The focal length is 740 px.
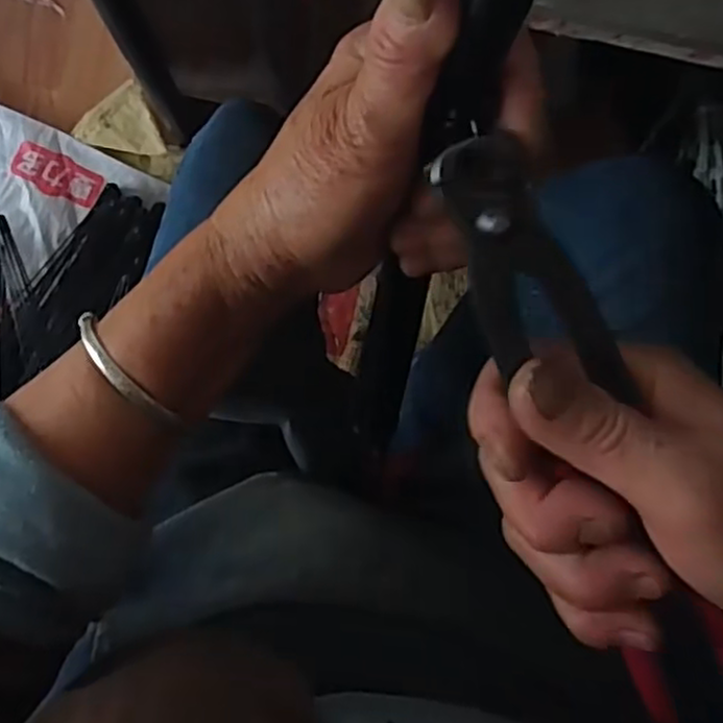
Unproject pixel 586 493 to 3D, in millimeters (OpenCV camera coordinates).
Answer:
(64, 35, 235)

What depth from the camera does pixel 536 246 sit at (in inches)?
8.81

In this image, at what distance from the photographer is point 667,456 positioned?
21.7 cm

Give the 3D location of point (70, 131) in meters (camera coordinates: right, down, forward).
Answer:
(-0.437, -0.344, 1.026)

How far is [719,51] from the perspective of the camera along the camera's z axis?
1.066 feet

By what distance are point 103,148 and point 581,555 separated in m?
0.964

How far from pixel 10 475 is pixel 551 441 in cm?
16.8

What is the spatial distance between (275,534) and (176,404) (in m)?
0.163

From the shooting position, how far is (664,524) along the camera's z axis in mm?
221

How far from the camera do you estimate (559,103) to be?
43.16 inches

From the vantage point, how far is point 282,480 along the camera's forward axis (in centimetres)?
44.4

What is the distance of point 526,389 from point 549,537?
0.162 feet

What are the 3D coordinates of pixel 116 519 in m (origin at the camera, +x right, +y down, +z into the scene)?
(-0.084, 0.050, 0.258)

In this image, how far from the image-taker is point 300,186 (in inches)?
8.72

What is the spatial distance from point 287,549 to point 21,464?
184mm

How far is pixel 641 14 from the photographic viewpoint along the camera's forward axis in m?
0.310

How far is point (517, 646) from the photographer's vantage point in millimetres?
323
